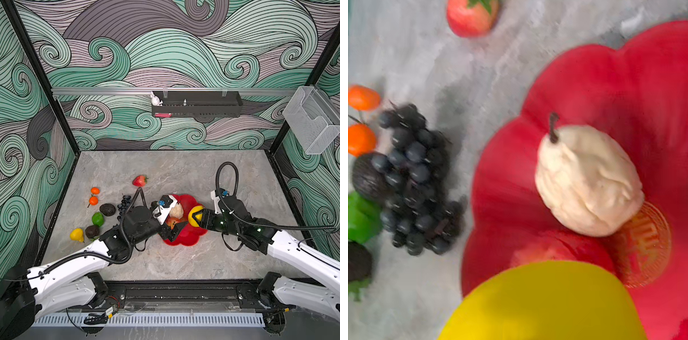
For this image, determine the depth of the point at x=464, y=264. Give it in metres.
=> 0.294
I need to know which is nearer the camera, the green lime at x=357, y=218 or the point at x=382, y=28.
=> green lime at x=357, y=218
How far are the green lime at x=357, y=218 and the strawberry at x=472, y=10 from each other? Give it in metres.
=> 0.266
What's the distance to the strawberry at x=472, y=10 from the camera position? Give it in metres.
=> 0.403
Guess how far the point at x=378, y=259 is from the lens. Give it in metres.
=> 0.480
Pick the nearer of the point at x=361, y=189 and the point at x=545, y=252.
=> point at x=545, y=252
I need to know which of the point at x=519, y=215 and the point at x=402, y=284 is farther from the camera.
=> point at x=402, y=284
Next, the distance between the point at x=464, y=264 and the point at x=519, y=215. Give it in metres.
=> 0.058
